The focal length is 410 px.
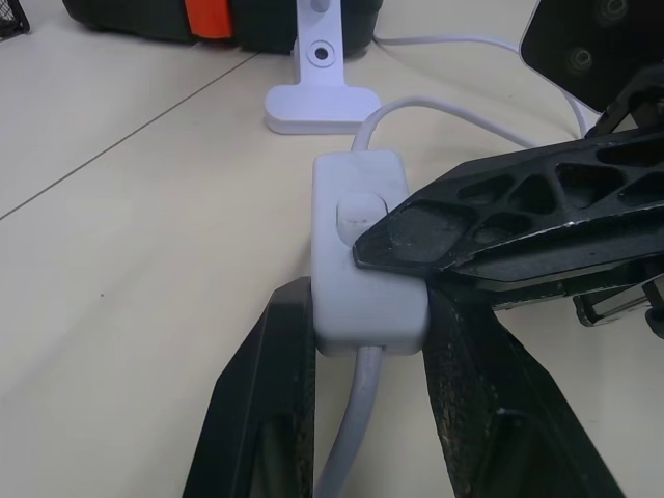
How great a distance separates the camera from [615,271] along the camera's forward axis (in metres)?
0.085

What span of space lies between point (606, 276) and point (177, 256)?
167 mm

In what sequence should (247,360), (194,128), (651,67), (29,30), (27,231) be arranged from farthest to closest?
(29,30)
(194,128)
(27,231)
(651,67)
(247,360)

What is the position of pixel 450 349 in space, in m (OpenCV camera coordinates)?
(0.020, 0.017, 0.070)

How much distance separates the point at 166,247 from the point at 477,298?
155mm

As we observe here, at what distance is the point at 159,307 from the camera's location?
173 millimetres

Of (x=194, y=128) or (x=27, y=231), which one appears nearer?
(x=27, y=231)

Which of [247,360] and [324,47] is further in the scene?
[324,47]

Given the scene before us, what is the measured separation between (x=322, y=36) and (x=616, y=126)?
0.676 ft

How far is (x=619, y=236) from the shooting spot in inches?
2.87

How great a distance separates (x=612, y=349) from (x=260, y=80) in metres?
0.267

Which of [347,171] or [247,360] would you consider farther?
[347,171]

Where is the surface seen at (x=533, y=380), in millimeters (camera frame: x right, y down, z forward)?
(31, 20, 62)

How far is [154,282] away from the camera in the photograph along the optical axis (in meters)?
0.180

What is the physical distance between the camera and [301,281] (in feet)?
0.290

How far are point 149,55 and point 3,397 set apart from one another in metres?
0.254

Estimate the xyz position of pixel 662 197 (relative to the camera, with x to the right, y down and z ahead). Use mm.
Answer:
(59, -10, 72)

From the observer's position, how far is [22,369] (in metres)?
0.153

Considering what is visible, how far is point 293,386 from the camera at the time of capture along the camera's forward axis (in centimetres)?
6.2

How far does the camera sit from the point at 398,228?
8.4 cm

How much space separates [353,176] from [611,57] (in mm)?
77

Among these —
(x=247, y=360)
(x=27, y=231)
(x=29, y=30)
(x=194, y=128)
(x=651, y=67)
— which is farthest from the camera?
(x=29, y=30)

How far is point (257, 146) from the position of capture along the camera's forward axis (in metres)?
0.247
